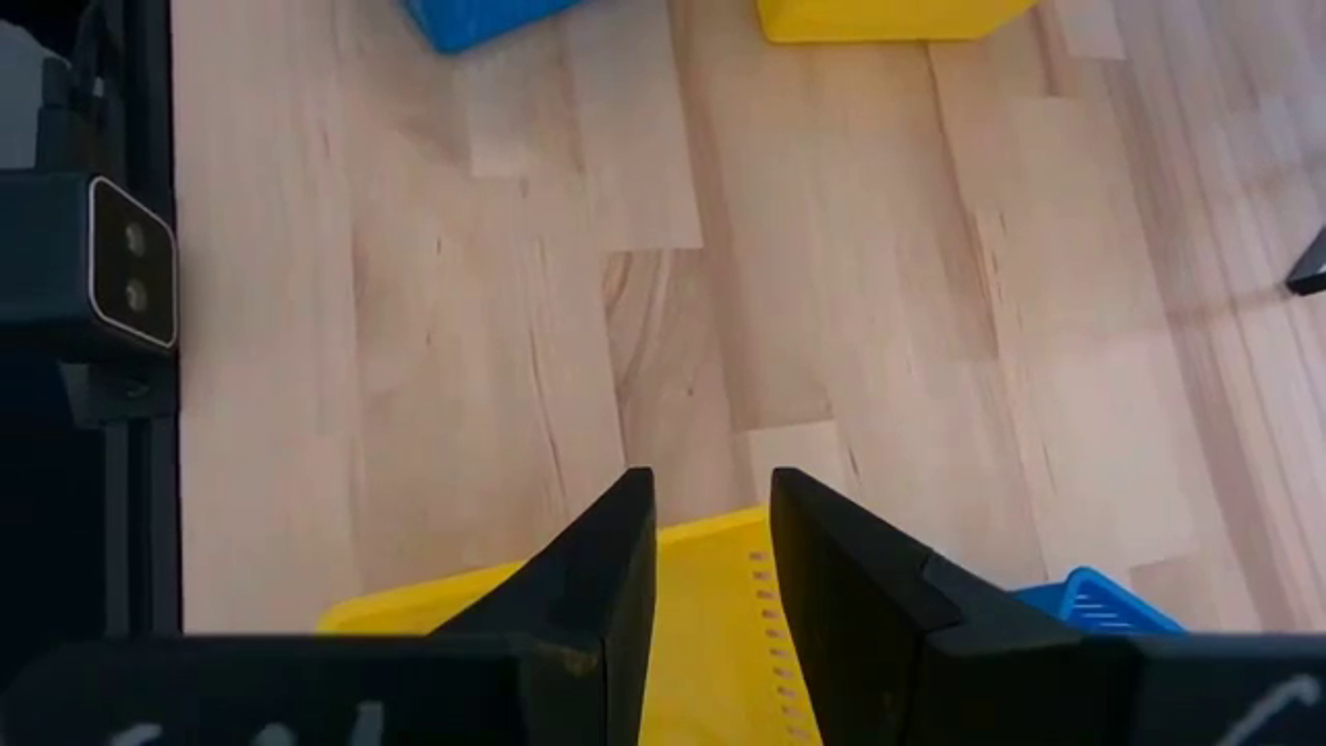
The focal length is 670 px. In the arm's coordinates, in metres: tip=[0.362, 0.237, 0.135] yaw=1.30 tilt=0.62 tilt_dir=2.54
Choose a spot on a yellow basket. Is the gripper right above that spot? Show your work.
Yellow basket: pixel (726, 693)
Spot straight below the gripper: (597, 511)
Error right in the picture ≈ 0.049 m
Error up in the picture ≈ -0.065 m
Picture right, in the arm's axes = (cos(yaw), sin(yaw)) = (cos(1.30), sin(1.30)) = (0.267, 0.964)
Picture up, in the arm's axes = (-sin(yaw), cos(yaw)) = (-0.964, 0.267)
Move = error right · picture right + error up · picture up = 0.049 · (0.267, 0.964) + (-0.065) · (-0.964, 0.267) = (0.076, 0.030) m
New position = tip + move = (0.362, 0.237) + (0.076, 0.030) = (0.438, 0.267) m
Distance to move = √(0.076² + 0.030²) = 0.082 m
Lined up (within 0.02 m)? 0.082 ≥ 0.02, so no
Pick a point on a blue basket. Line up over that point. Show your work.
Blue basket: pixel (1088, 601)
Spot straight below the gripper: (597, 511)
Error right in the picture ≈ 0.171 m
Error up in the picture ≈ -0.032 m
Picture right, in the arm's axes = (cos(yaw), sin(yaw)) = (cos(1.30), sin(1.30)) = (0.267, 0.964)
Picture up, in the arm's axes = (-sin(yaw), cos(yaw)) = (-0.964, 0.267)
Move = error right · picture right + error up · picture up = 0.171 · (0.267, 0.964) + (-0.032) · (-0.964, 0.267) = (0.077, 0.156) m
New position = tip + move = (0.362, 0.237) + (0.077, 0.156) = (0.439, 0.393) m
Distance to move = √(0.077² + 0.156²) = 0.174 m
Already lined up (within 0.02 m)? 0.174 ≥ 0.02, so no
